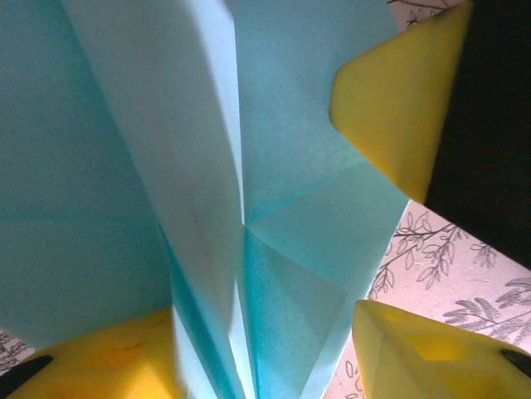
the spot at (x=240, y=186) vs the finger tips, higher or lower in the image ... higher
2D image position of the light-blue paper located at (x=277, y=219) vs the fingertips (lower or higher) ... higher
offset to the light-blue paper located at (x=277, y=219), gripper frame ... 0.0 inches to the right / 1.0 inches up / 0.6 inches forward
